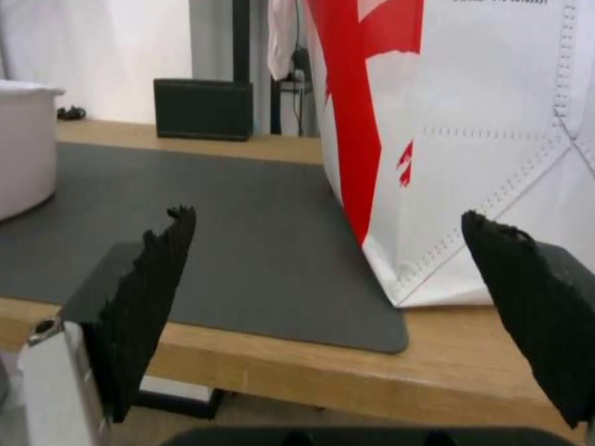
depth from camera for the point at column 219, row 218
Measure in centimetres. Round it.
35 centimetres.
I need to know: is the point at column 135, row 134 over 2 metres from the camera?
No.
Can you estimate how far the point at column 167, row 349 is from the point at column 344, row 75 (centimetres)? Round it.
18 centimetres.
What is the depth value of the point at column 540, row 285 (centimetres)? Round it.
9 centimetres.
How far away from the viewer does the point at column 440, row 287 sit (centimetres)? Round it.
22 centimetres.
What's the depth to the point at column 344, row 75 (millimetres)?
227 millimetres.
